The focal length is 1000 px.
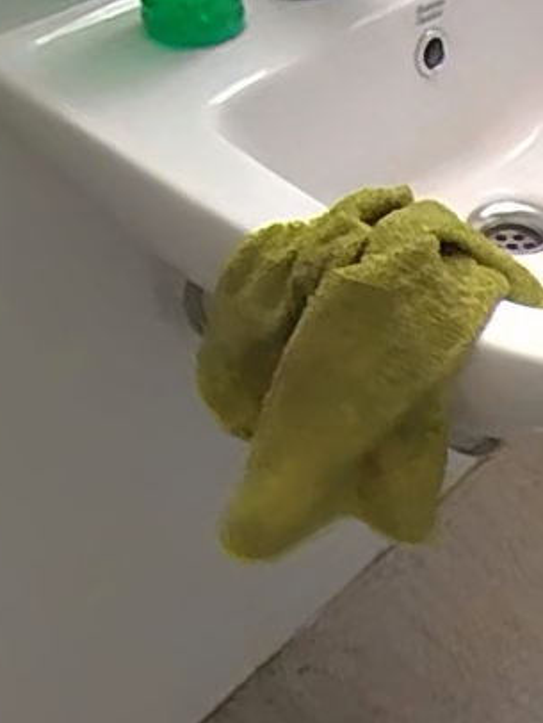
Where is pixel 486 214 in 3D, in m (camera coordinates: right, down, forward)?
(0.144, -0.098, 0.649)

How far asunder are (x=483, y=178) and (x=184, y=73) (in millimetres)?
231

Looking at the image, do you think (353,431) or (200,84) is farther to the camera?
(200,84)

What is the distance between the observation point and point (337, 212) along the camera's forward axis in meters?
0.364

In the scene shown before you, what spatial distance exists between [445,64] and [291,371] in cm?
33.4

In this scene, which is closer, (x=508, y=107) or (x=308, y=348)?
(x=308, y=348)

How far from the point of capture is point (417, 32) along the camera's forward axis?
0.586 meters

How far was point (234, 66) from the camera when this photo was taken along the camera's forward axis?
51.9 cm

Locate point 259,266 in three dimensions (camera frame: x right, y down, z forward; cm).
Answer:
(-0.5, -3.7, 38.4)

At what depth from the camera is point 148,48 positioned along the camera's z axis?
0.526 metres

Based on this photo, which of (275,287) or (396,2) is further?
(396,2)

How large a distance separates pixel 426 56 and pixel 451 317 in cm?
31.8

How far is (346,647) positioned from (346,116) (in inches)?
27.85

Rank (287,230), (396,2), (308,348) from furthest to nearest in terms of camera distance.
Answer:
(396,2) > (287,230) > (308,348)

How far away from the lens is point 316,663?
1.109 meters

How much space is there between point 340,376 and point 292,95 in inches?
9.45

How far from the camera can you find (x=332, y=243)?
356mm

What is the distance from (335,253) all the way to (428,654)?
0.842 metres

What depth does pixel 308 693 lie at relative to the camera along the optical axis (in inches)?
42.98

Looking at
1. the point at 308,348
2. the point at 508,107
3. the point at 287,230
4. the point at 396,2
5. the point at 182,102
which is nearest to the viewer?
the point at 308,348

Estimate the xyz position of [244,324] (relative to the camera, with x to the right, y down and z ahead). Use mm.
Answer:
(-10, -15, 405)

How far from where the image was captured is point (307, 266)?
36.1 cm

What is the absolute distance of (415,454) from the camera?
1.199 feet
